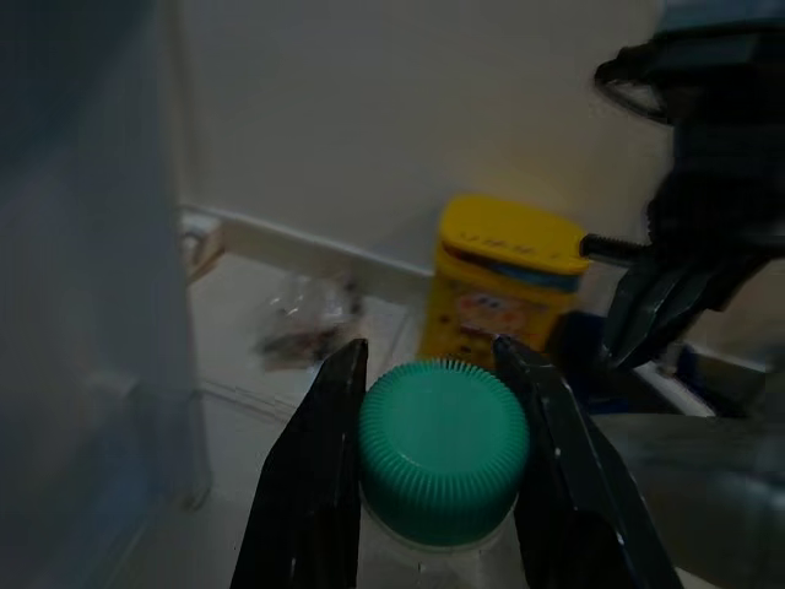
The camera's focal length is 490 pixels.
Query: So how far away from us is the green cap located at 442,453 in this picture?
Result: About 71 mm.
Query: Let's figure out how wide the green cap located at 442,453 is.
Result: I'd estimate 26 mm.
